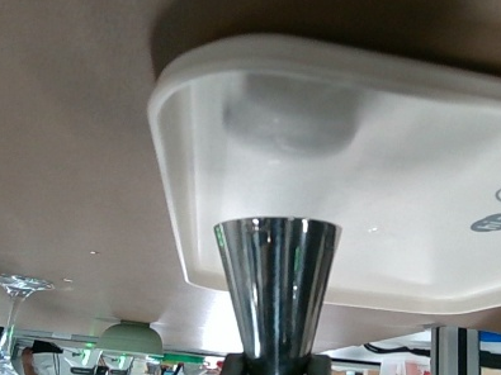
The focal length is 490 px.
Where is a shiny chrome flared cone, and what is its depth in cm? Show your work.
Position in the image: (275, 260)
Edge pixels: (246, 356), (280, 218)
Apparent span = sqrt((280 - 246)**2 + (356 - 218)**2) = 142 px
Physical span ~ 4.2 cm
Distance from the camera = focal length * physical span / apparent span = 490 * 4.2 / 142 = 14.5 cm
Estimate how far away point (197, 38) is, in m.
0.121
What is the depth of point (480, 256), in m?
0.279
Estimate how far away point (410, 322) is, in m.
0.559
